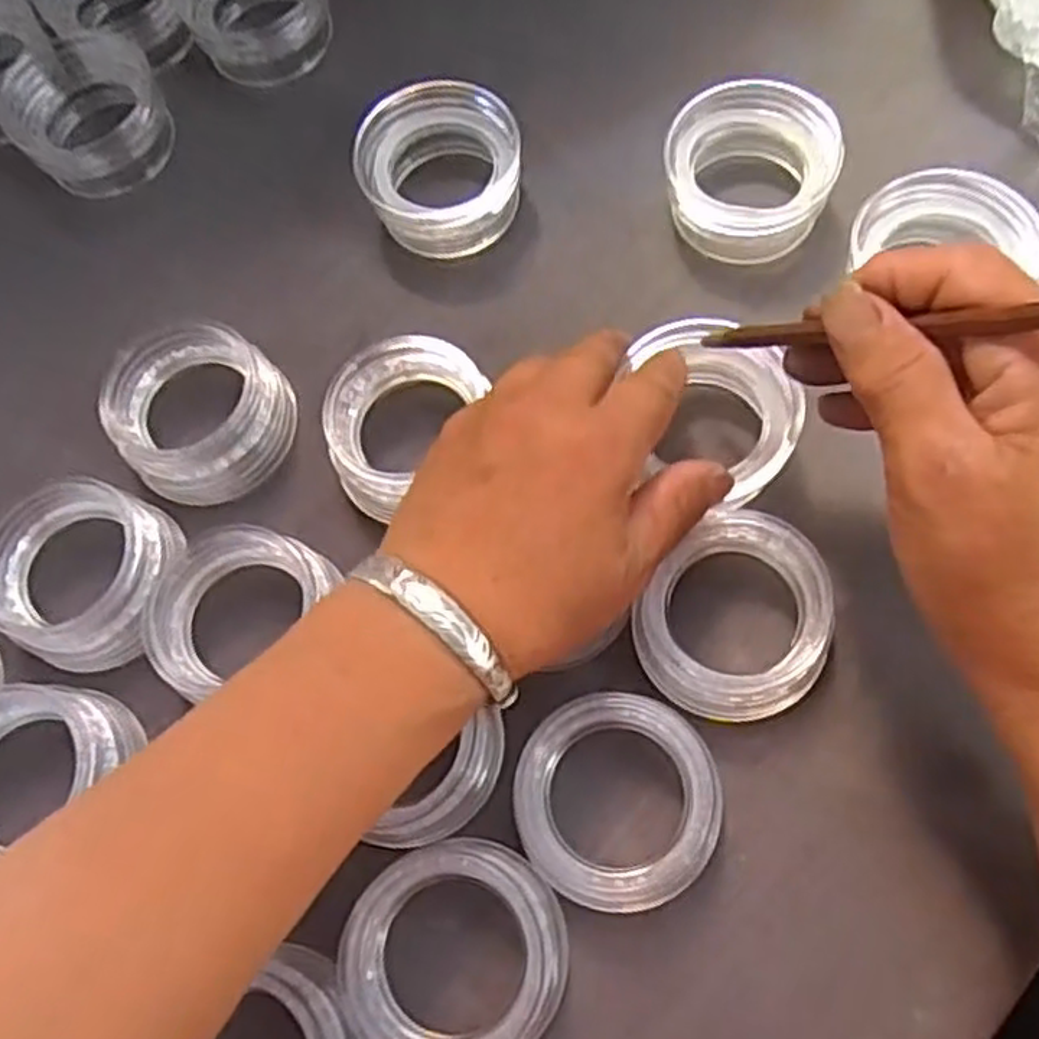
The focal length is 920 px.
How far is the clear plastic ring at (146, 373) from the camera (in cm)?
36.1
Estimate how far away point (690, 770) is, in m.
0.286
